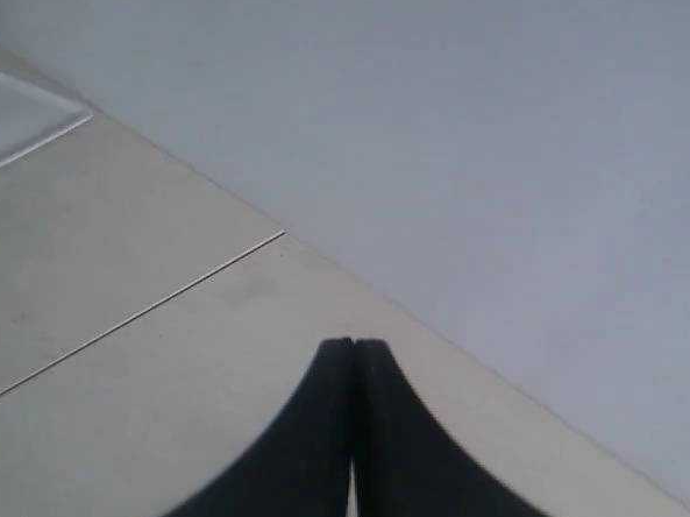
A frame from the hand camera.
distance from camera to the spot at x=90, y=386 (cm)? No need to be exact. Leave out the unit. 56
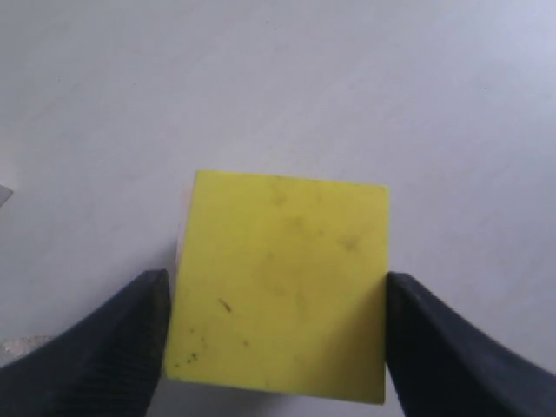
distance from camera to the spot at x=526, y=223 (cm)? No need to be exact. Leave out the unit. 28
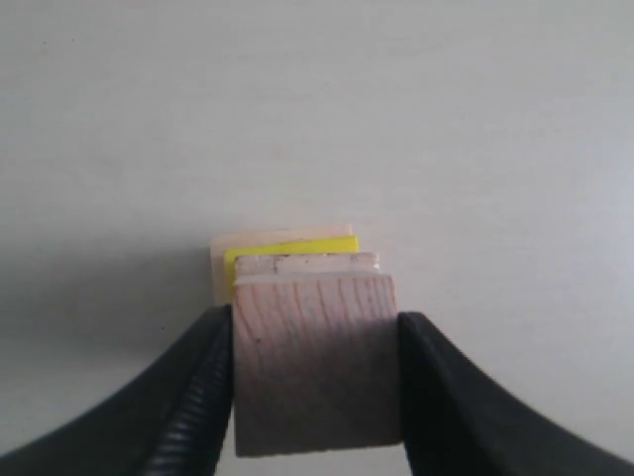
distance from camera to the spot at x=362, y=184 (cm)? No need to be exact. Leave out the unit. 36
